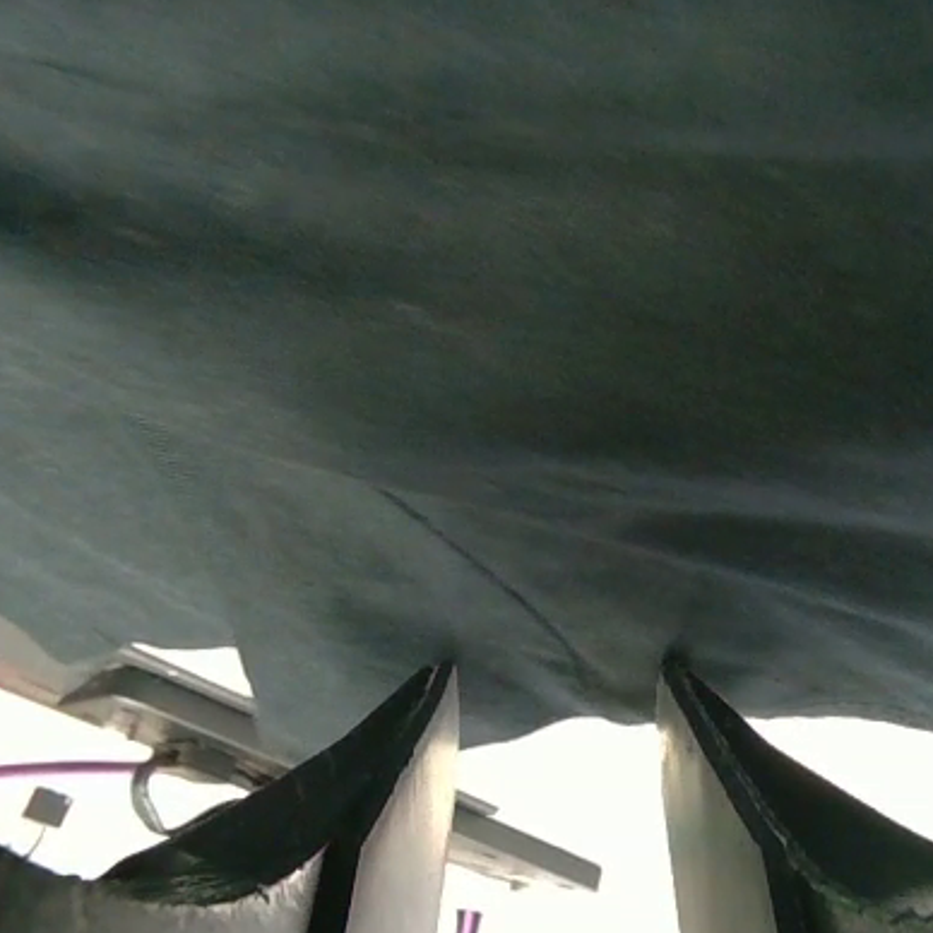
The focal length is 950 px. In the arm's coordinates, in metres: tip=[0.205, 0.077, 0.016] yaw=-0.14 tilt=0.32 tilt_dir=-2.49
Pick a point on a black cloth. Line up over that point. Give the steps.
Black cloth: at (568, 405)
Going straight down, the gripper lands at: (554, 674)
Offset right in the image ≈ 0.001 m
Offset up in the image ≈ 0.065 m
Image right, in the arm's axes = (cos(yaw), sin(yaw)) = (cos(-0.14), sin(-0.14)) = (0.990, -0.140)
Image up, in the arm's axes = (-sin(yaw), cos(yaw)) = (0.140, 0.990)
Move = offset right × image right + offset up × image up = 0.001 × (0.990, -0.140) + 0.065 × (0.140, 0.990) = (0.010, 0.064) m
New position = tip + move = (0.205, 0.077) + (0.010, 0.064) = (0.215, 0.141) m
Length of the move = √(0.010² + 0.064²) = 0.065 m
Lined up to begin with (within 0.02 m)? 0.065 ≥ 0.02, so no
